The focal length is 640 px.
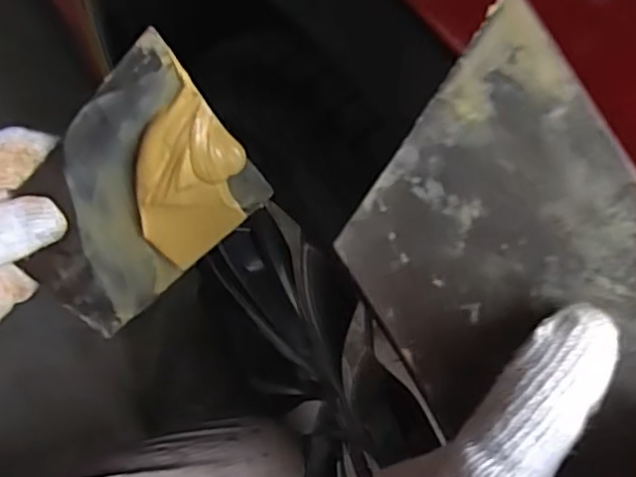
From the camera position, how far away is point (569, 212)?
15.1 cm

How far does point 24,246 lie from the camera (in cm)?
28.7

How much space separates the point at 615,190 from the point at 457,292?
0.045m

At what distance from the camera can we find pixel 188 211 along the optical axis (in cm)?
27.3

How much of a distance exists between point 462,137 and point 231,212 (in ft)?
0.441

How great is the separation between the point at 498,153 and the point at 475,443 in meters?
0.070

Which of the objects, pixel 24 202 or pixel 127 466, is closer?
pixel 24 202

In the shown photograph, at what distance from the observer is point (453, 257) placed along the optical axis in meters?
0.165

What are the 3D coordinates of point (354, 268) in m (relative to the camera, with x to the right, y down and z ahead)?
(0.010, 0.008, 0.177)

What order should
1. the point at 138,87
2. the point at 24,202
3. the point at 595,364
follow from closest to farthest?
the point at 595,364 < the point at 138,87 < the point at 24,202

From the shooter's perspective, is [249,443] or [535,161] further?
[249,443]

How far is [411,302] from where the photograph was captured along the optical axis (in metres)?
0.171

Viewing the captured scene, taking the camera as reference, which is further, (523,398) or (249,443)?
(249,443)

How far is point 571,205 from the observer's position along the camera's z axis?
0.150m

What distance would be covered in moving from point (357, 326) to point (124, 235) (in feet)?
0.570

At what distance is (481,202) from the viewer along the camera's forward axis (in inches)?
6.29

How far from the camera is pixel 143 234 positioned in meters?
0.284

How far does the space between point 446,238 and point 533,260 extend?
2.2cm

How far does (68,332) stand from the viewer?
1.107m

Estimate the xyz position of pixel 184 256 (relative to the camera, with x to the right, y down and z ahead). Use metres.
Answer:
(-0.059, 0.009, 0.290)

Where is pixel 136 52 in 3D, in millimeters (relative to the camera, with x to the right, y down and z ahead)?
(-66, -68, 250)

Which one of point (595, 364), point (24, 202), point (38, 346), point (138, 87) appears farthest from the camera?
point (38, 346)

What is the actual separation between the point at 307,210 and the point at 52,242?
0.177 m
